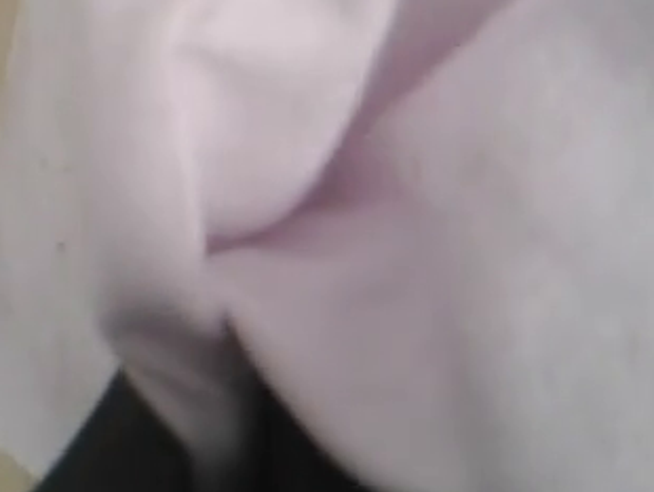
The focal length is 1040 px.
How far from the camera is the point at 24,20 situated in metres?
0.335

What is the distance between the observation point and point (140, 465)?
0.277ft

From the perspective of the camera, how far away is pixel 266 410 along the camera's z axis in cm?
9.5

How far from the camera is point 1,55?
348mm

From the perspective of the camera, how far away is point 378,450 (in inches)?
3.50

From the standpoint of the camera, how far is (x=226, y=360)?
103 millimetres

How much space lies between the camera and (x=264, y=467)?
0.090m

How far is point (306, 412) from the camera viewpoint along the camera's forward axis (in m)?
0.094

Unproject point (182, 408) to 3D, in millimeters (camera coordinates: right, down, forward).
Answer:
(-13, 14, 94)

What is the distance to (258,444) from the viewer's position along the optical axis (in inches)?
3.75
